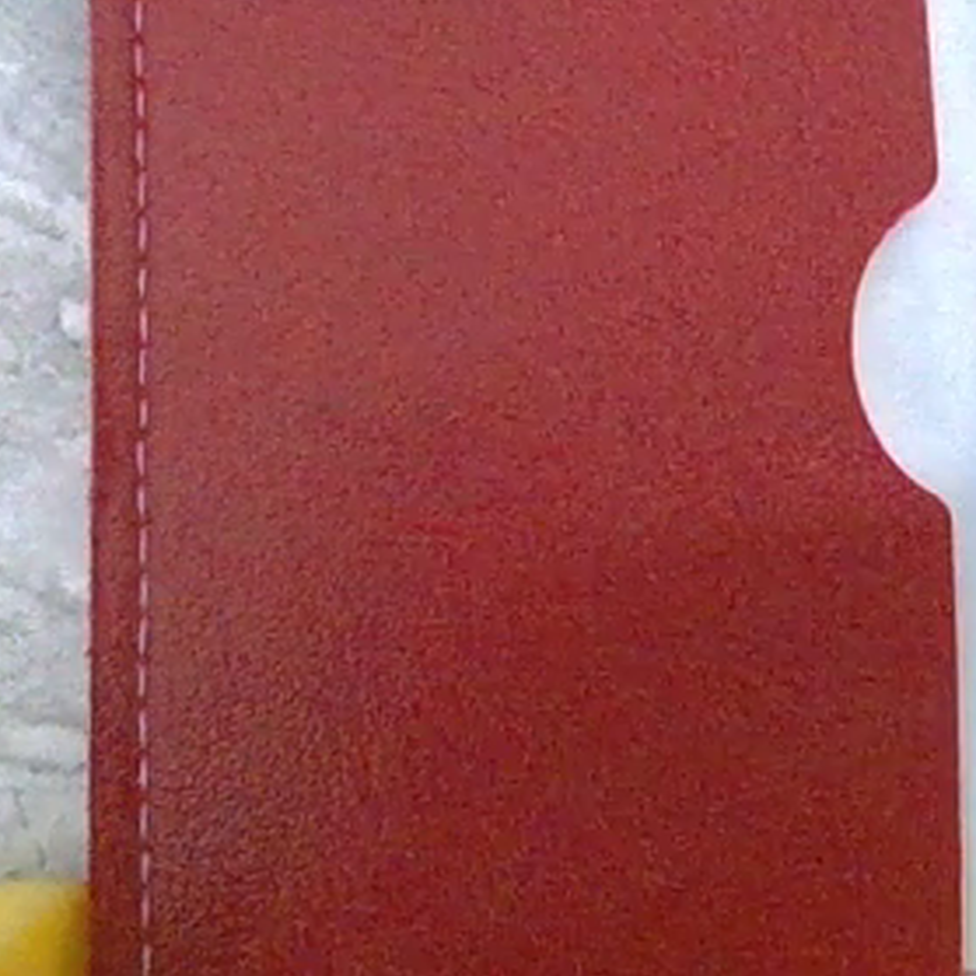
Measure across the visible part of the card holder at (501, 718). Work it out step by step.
Physical span ≈ 5.2 cm
Opposite edges: (96, 393), (855, 393)
Span in pixels = 855 − 96 = 759 px
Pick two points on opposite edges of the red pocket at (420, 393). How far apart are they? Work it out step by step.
Physical span ≈ 5.2 cm
Opposite edges: (96, 393), (855, 393)
Span in pixels = 855 − 96 = 759 px
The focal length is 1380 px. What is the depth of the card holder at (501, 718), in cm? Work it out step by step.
Depth = focal length × physical span / span in pixels = 1380 × 5.2 / 759 = 9.5 cm
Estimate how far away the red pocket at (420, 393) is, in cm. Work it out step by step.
Depth = focal length × physical span / span in pixels = 1380 × 5.2 / 759 = 9.5 cm
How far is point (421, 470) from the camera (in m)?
0.093
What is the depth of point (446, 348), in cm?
9.4
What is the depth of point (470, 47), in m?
0.096
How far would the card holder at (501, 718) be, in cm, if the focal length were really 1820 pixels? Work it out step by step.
Depth = focal length × physical span / span in pixels = 1820 × 5.2 / 759 = 12.5 cm
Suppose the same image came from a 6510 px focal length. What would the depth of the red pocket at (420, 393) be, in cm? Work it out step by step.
Depth = focal length × physical span / span in pixels = 6510 × 5.2 / 759 = 44.6 cm
